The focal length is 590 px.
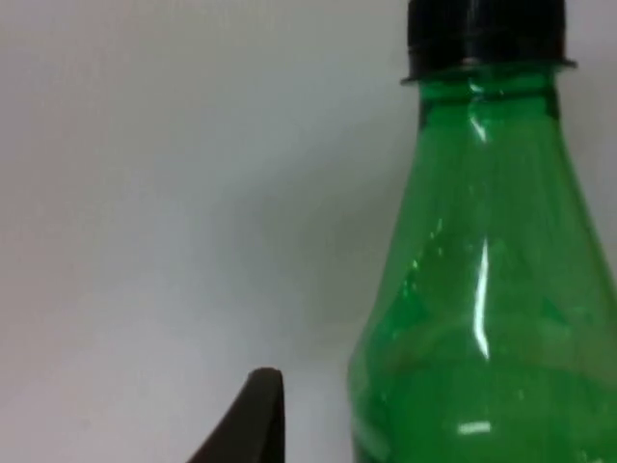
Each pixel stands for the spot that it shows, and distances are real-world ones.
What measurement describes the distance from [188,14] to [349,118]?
0.046 m

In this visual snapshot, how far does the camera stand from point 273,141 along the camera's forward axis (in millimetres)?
146

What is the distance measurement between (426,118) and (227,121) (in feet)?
0.160

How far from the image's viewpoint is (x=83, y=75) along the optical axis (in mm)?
144

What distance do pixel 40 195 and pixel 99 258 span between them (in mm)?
21

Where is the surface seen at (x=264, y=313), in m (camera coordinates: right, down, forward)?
(-0.011, 0.017, 0.153)

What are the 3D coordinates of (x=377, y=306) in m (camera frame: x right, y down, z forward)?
(0.018, 0.015, 0.153)

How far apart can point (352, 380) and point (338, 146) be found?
0.061 meters

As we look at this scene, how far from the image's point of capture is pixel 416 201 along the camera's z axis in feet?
0.481

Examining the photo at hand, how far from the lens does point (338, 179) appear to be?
14.8cm

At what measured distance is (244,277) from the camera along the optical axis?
152 millimetres

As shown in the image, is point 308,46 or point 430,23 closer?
point 430,23

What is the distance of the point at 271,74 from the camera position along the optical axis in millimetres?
144

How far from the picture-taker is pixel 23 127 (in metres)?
0.146

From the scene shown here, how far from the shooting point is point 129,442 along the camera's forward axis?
158 mm

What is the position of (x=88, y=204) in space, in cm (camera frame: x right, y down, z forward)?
(-5.5, -1.1, 14.9)

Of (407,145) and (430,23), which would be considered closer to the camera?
(430,23)

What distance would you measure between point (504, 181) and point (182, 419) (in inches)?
4.03

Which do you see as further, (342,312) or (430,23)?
(342,312)

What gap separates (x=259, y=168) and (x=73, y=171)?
0.046 metres

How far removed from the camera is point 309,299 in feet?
0.501
